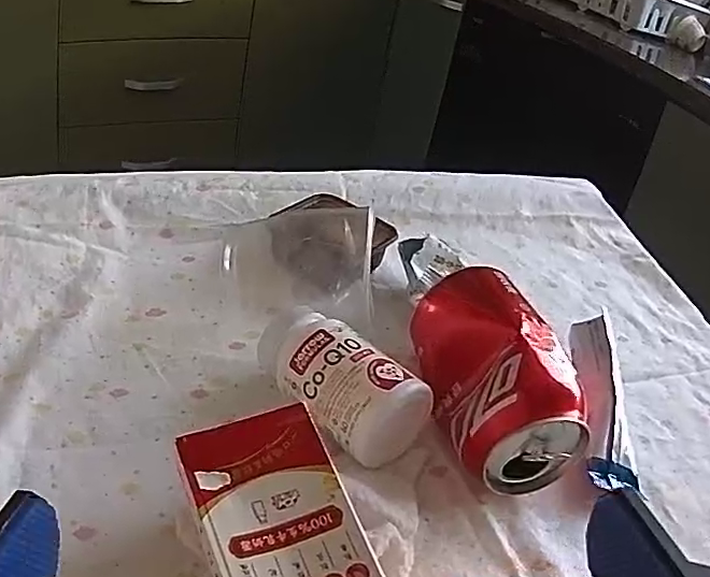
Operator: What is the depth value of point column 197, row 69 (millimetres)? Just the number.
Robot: 1516
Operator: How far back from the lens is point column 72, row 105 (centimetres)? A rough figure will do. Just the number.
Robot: 142
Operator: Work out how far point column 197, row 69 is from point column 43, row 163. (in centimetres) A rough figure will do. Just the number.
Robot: 44
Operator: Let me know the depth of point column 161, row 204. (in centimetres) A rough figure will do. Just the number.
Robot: 43
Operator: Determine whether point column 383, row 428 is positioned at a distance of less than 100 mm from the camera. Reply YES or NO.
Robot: NO.
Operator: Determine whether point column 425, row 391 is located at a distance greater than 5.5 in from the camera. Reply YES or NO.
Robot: YES.
